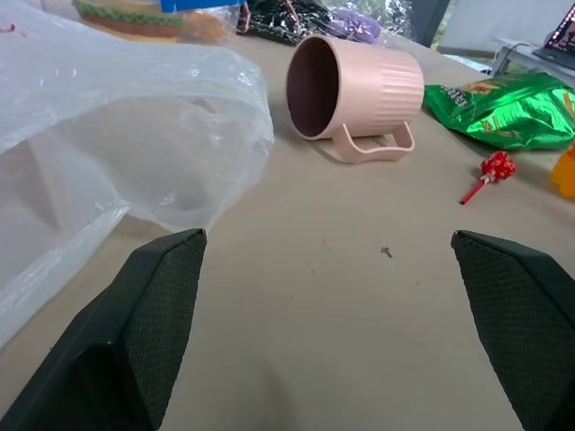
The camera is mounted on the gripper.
real distance point [495, 336] to point [289, 377] (inches) ... 3.2
point [495, 336] vs point [439, 187] nearer ... point [495, 336]
point [278, 343] or point [140, 409] farther away ... point [278, 343]
point [289, 377] observed depth (inches) ... 5.5
point [525, 413] camera range (inches) ... 2.8
